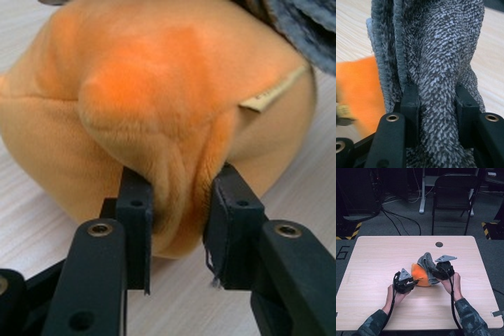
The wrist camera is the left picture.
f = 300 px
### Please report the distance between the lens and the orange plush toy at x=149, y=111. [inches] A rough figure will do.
4 in

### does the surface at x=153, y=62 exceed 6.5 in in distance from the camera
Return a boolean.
false

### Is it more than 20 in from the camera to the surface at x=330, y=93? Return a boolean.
false

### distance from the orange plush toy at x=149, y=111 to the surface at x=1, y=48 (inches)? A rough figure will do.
10 in

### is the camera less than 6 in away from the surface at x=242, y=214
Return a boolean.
true

